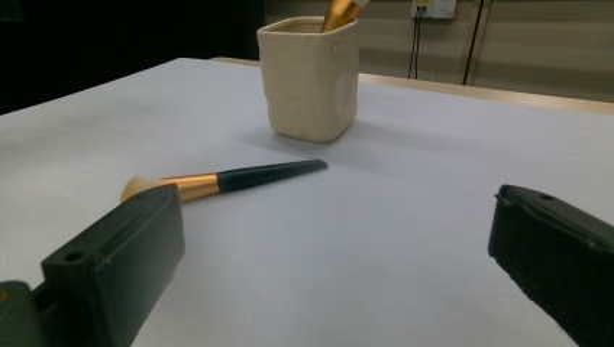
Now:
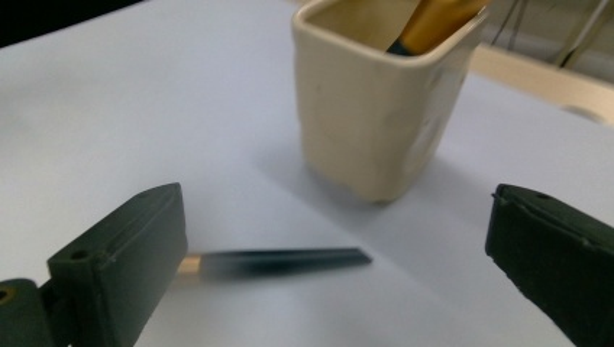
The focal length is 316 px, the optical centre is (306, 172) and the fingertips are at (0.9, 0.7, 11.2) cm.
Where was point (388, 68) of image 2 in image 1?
[312, 38]
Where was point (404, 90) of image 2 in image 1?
[322, 50]
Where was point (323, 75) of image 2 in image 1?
[279, 56]
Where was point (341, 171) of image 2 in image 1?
[298, 122]
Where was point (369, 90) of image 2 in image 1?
[305, 54]
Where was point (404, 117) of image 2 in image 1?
[327, 68]
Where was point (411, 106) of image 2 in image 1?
[329, 60]
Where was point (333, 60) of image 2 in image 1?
[283, 43]
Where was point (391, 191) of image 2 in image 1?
[332, 128]
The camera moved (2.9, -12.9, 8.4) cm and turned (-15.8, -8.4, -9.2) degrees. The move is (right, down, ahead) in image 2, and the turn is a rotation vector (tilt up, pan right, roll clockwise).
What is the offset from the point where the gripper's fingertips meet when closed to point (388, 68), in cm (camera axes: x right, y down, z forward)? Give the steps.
In image 1: (312, 38)
Lens distortion: small
With the camera's turn undone = (312, 38) rotated by (15.8, 8.4, 9.2) degrees = (398, -78)
Disparity in y = -78 - 68 = -146 px
Pixels from centre = -78 - 172 = -250 px
Depth = (focal length * move down - pixels from centre * move ahead) / disparity = (316 * (-12.9) - (-250) * 8.4) / (-146) = (-4076.4 - (-2100)) / (-146) = -1976.4 / (-146) = 13.5 cm
Right of the camera = (x - centre x) * depth / focal length = (388 - 306) * 13.5 / 316 = 3.5 cm
Down from the camera = (y - centre y) * depth / focal length = (68 - 172) * 13.5 / 316 = -4.4 cm
Offset = (right, down, depth) - fingertips = (3.5, -4.4, 13.5) - (0.9, 0.7, 11.2) = (2.6, -5.1, 2.3) cm
Between the fingers? no
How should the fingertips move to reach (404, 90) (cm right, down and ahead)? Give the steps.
In image 1: (322, 50)
Lens distortion: small
With the camera's turn undone = (322, 50) rotated by (15.8, 8.4, 9.2) degrees = (407, -61)
Disparity in y = -61 - 90 = -151 px
Pixels from centre = -61 - 172 = -233 px
Depth = (focal length * move down - pixels from centre * move ahead) / disparity = (316 * (-12.9) - (-233) * 8.4) / (-151) = (-4076.4 - (-1957.2)) / (-151) = -2119.2 / (-151) = 14.0 cm
Right of the camera = (x - centre x) * depth / focal length = (404 - 306) * 14.0 / 316 = 4.3 cm
Down from the camera = (y - centre y) * depth / focal length = (90 - 172) * 14.0 / 316 = -3.6 cm
Offset = (right, down, depth) - fingertips = (4.3, -3.6, 14.0) - (0.9, 0.7, 11.2) = (3.4, -4.3, 2.8) cm
Between the fingers? no
